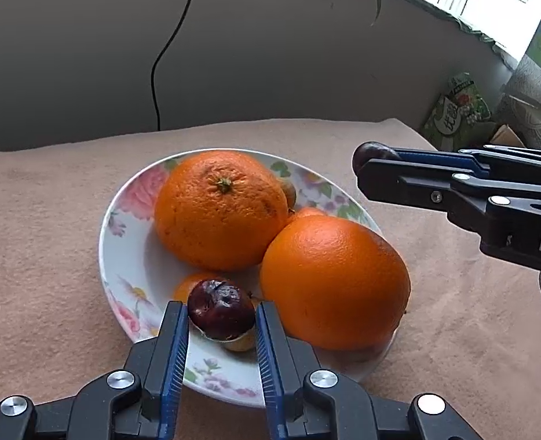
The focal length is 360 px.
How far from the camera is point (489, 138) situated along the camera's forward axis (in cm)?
77.0

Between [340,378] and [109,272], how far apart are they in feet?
0.397

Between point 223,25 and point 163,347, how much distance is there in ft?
1.357

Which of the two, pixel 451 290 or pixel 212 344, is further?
pixel 451 290

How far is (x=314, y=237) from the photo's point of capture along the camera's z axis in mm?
162

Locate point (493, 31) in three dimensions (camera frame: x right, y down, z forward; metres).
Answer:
(1.298, -1.039, 1.513)

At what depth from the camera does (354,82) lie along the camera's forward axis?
1.949 feet

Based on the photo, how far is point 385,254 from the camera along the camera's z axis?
160mm

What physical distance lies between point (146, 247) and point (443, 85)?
82.3 cm

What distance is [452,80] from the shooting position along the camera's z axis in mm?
748

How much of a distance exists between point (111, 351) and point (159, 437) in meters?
0.111

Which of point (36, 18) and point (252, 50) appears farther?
point (252, 50)

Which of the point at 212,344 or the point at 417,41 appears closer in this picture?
the point at 212,344

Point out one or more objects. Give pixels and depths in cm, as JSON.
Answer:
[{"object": "dark red plum", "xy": [220, 316], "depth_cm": 11.3}, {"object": "floral plate", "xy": [128, 234], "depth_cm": 18.2}]

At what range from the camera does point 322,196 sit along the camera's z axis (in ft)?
0.839

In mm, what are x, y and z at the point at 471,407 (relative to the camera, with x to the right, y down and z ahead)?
(141, 124, 189)

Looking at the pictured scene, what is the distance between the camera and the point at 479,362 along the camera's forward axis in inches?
8.57

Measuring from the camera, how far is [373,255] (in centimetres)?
15.7
